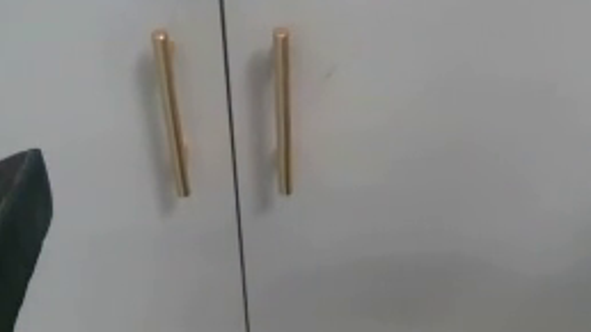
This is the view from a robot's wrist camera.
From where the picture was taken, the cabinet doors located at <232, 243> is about 67.2 centimeters away.
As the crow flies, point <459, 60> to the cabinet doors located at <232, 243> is 25.9 centimeters.
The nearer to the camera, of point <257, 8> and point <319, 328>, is point <257, 8>.
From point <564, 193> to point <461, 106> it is 14.9 centimeters.
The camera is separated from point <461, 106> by 58.2 centimeters.
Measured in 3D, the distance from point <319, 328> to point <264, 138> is 26.7 centimeters.
